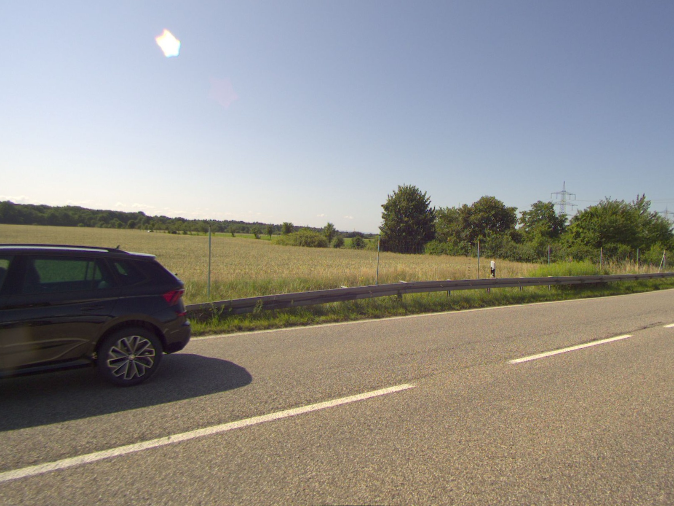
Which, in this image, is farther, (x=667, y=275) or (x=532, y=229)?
(x=532, y=229)

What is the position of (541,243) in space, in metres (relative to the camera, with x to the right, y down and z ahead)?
(21.99, -0.98, 43.50)

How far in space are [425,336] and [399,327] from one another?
90 centimetres

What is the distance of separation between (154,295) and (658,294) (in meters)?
18.1

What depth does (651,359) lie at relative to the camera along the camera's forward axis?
6125 mm

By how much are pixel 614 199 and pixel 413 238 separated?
2460 cm

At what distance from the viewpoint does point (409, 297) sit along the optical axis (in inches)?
455

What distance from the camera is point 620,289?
58.4ft

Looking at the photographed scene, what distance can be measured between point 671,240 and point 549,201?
16467mm

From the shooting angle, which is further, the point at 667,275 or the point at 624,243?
the point at 624,243

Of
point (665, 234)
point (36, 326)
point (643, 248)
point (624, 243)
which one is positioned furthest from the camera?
point (665, 234)

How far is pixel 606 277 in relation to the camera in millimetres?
19328

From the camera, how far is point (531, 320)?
377 inches

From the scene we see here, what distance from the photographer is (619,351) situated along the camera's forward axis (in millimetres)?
6592

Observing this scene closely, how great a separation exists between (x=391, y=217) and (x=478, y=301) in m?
46.2

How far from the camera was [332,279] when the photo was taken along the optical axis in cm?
1717

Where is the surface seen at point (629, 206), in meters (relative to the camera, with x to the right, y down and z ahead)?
(30.97, -4.68, 42.29)

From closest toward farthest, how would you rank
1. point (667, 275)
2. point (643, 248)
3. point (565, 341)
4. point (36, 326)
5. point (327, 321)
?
point (36, 326) < point (565, 341) < point (327, 321) < point (667, 275) < point (643, 248)

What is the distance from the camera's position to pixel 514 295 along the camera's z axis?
13451mm

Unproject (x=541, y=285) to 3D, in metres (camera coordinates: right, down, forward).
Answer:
(8.05, 1.24, 15.88)

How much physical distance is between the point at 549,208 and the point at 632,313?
5359 centimetres

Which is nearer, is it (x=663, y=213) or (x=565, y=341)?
(x=565, y=341)

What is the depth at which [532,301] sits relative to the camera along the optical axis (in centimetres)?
1316
